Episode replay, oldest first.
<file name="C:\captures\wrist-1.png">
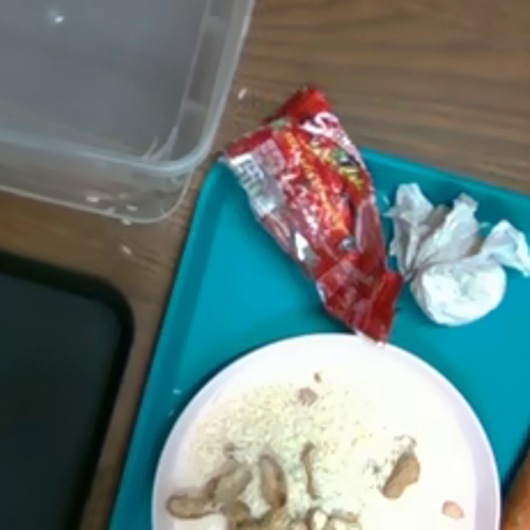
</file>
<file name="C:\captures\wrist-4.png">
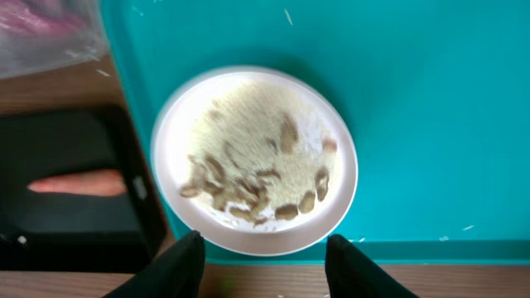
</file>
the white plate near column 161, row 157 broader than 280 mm no
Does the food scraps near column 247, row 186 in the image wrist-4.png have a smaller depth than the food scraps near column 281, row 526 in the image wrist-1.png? yes
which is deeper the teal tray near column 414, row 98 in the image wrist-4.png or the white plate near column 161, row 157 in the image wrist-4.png the white plate
